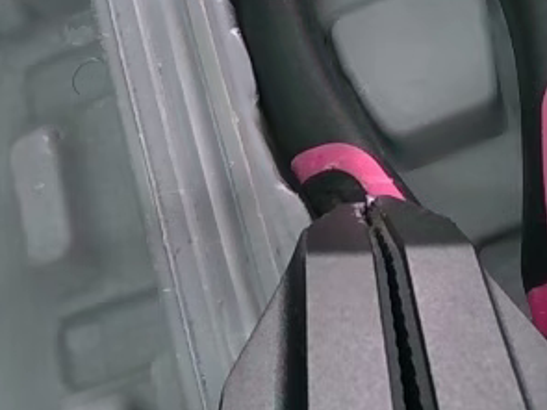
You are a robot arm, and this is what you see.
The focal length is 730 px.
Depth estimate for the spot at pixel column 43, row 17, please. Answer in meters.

0.146

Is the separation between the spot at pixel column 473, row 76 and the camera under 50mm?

no

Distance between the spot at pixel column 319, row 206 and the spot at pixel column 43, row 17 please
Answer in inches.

2.9

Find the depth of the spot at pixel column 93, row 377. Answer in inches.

4.9

